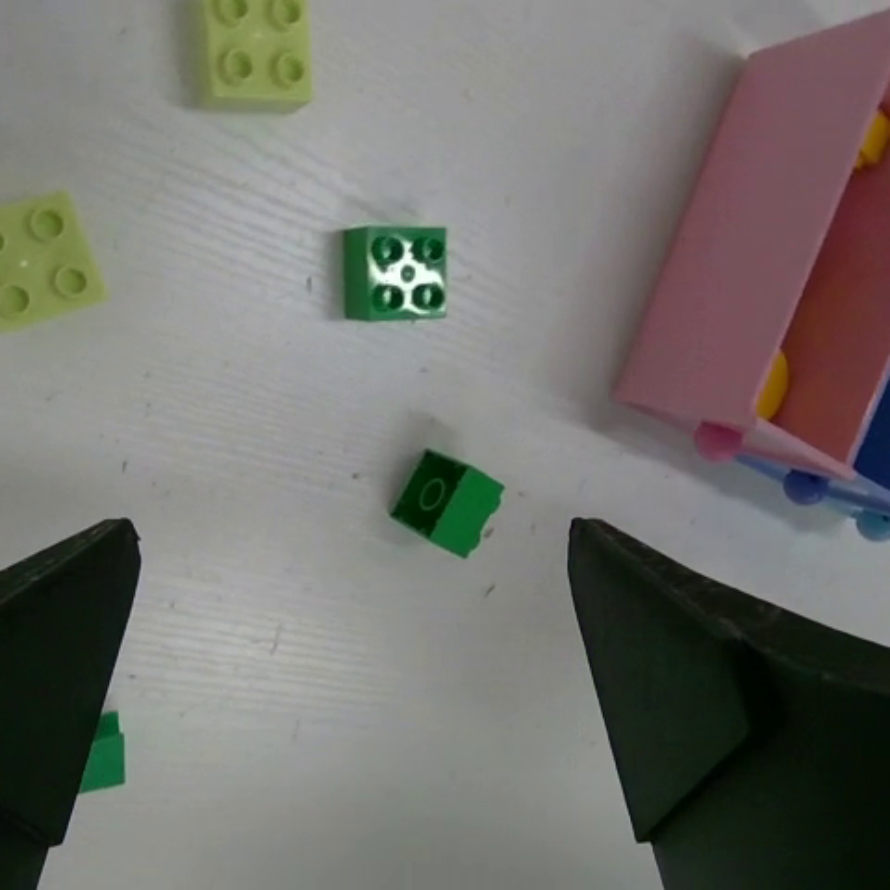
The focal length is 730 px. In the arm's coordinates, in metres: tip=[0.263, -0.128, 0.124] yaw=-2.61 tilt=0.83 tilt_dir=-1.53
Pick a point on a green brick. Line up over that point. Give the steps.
Green brick: at (26, 254)
Where the gripper would land: (207, 449)
Offset right in the picture ~ -0.052 m
Offset up in the picture ~ 0.062 m
Picture right, in the arm's axes = (cos(yaw), sin(yaw)) = (cos(-2.61), sin(-2.61)) = (-0.862, -0.507)
Picture up, in the arm's axes = (-sin(yaw), cos(yaw)) = (0.507, -0.862)
Move = offset right * picture right + offset up * picture up = -0.052 * (-0.862, -0.507) + 0.062 * (0.507, -0.862) = (0.076, -0.027) m
Goal = tip + move = (0.263, -0.128) + (0.076, -0.027) = (0.339, -0.155) m
Distance to move = sqrt(0.076**2 + (-0.027)**2) = 0.081 m
Lined up before moving (within 0.02 m)? 0.081 >= 0.02, so no
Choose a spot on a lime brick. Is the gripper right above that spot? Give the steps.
Lime brick: at (256, 38)
Where the gripper would land: (207, 449)
Offset right in the picture ~ 0.014 m
Offset up in the picture ~ 0.126 m
Picture right, in the arm's axes = (cos(yaw), sin(yaw)) = (cos(-2.61), sin(-2.61)) = (-0.862, -0.507)
Picture up, in the arm's axes = (-sin(yaw), cos(yaw)) = (0.507, -0.862)
Move = offset right * picture right + offset up * picture up = 0.014 * (-0.862, -0.507) + 0.126 * (0.507, -0.862) = (0.052, -0.116) m
Goal = tip + move = (0.263, -0.128) + (0.052, -0.116) = (0.315, -0.244) m
Distance to move = sqrt(0.052**2 + (-0.116)**2) = 0.127 m
Lined up (within 0.02 m)? 0.127 >= 0.02, so no
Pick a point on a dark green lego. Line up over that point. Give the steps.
Dark green lego: at (397, 277)
Where the gripper would land: (207, 449)
Offset right in the picture ~ 0.062 m
Offset up in the picture ~ 0.059 m
Picture right, in the arm's axes = (cos(yaw), sin(yaw)) = (cos(-2.61), sin(-2.61)) = (-0.862, -0.507)
Picture up, in the arm's axes = (-sin(yaw), cos(yaw)) = (0.507, -0.862)
Move = offset right * picture right + offset up * picture up = 0.062 * (-0.862, -0.507) + 0.059 * (0.507, -0.862) = (-0.024, -0.082) m
Goal = tip + move = (0.263, -0.128) + (-0.024, -0.082) = (0.239, -0.210) m
Distance to move = sqrt((-0.024)**2 + (-0.082)**2) = 0.085 m
Lined up before moving (within 0.02 m)? 0.085 >= 0.02, so no
